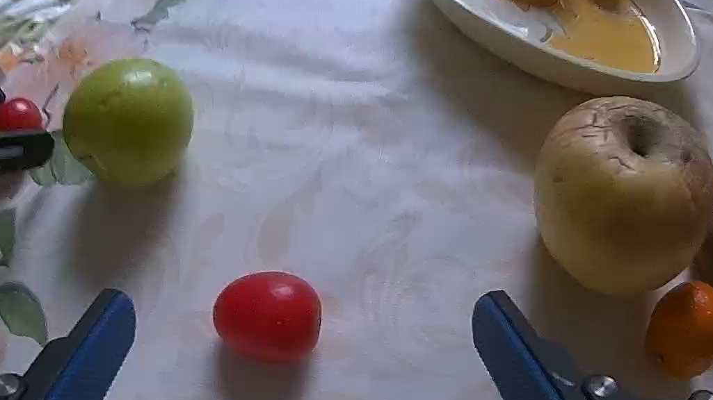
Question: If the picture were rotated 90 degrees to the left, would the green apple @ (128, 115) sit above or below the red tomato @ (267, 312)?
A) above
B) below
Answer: B)

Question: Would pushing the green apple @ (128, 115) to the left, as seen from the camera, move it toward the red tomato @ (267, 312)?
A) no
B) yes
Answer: A)

